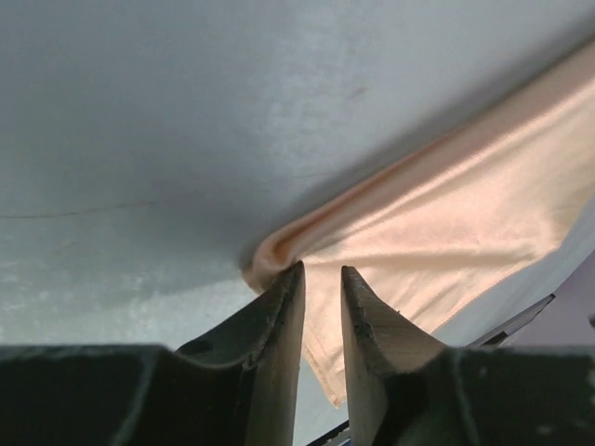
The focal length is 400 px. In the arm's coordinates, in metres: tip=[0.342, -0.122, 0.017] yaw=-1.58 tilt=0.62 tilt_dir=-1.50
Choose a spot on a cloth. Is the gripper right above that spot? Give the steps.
Cloth: pixel (466, 211)
Where the gripper would land: (308, 261)
Error right in the picture ≈ 0.099 m
Error up in the picture ≈ -0.031 m (measured in the arm's xy plane; from this camera angle, the point appears above the landing spot)
Picture right, in the arm's axes = (cos(yaw), sin(yaw)) = (cos(-1.58), sin(-1.58)) = (-0.009, -1.000)
Picture up, in the arm's axes = (-sin(yaw), cos(yaw)) = (1.000, -0.009)
Move = error right × picture right + error up × picture up = 0.099 × (-0.009, -1.000) + (-0.031) × (1.000, -0.009) = (-0.032, -0.099) m
Goal = tip + move = (0.342, -0.122) + (-0.032, -0.099) = (0.310, -0.221) m
Distance to move = √((-0.032)² + (-0.099)²) = 0.104 m
Lined up (within 0.02 m)? 0.104 ≥ 0.02, so no
